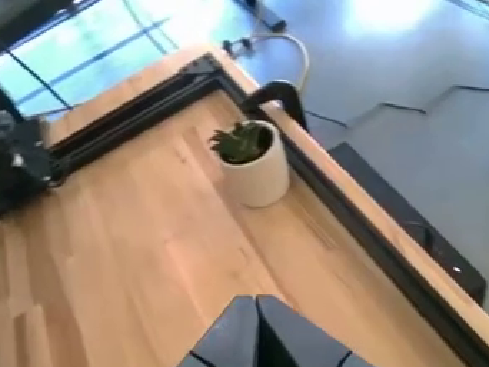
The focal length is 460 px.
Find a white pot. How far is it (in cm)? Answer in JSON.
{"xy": [256, 180], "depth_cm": 52.9}
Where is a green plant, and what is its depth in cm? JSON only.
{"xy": [240, 144], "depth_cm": 52.7}
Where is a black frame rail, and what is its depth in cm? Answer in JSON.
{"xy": [202, 79], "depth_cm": 74.8}
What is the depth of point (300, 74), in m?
2.15
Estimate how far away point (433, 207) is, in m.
1.49
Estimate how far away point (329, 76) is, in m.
2.08
